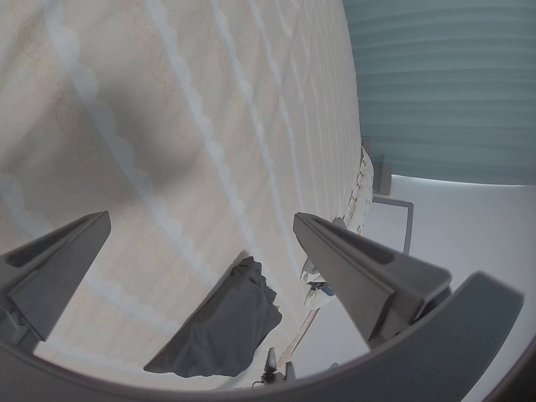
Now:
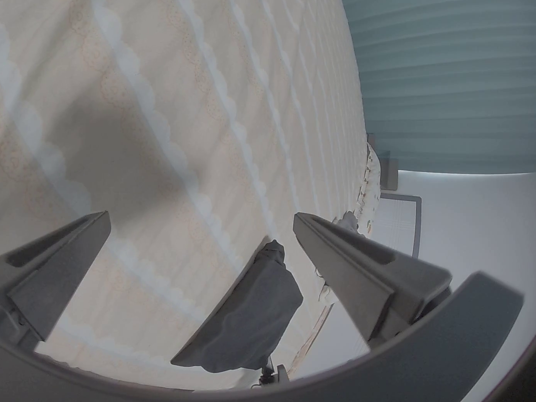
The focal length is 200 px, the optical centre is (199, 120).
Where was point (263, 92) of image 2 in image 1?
[246, 106]
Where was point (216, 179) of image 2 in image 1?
[187, 202]
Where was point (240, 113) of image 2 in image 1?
[217, 131]
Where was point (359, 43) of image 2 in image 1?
[358, 45]
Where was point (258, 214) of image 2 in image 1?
[235, 231]
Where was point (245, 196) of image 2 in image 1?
[220, 216]
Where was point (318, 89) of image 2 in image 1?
[310, 97]
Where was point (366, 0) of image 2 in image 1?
[367, 2]
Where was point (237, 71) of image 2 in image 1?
[215, 86]
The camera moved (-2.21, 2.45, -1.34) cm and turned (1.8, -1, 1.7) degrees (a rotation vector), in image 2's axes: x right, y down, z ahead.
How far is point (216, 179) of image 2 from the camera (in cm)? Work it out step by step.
In image 1: (187, 202)
Lens distortion: small
Corrected for the turn = (187, 202) rotated by (-1.8, 1, -1.7) degrees = (193, 210)
Disparity in y = 210 − 179 = 31 px
Pixels from centre = 210 − 120 = 90 px
Depth = (focal length × move down − pixels from centre × move ahead) / disparity = (200 × 2.45 − 90 × (-1.34)) / 31 = (490 − (-120.6)) / 31 = 610.6 / 31 = 19.7 cm
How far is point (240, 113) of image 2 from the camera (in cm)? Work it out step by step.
In image 1: (217, 131)
Lens distortion: small
Corrected for the turn = (217, 131) rotated by (-1.8, 1, -1.7) degrees = (221, 137)
Disparity in y = 137 − 113 = 24 px
Pixels from centre = 137 − 120 = 17 px
Depth = (focal length × move down − pixels from centre × move ahead) / disparity = (200 × 2.45 − 17 × (-1.34)) / 24 = (490 − (-22.78)) / 24 = 512.78 / 24 = 21.4 cm
